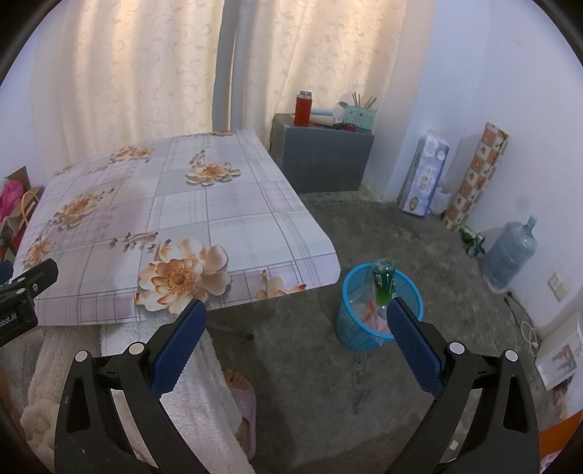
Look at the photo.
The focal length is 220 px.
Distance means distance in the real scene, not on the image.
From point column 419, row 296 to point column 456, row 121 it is 125.9 cm.
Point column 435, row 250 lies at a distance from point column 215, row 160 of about 119.7 cm.
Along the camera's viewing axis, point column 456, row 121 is 108.7 cm out.
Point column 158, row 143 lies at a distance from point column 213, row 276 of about 57.9 cm.
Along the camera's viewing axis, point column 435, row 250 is 113.6 cm out.
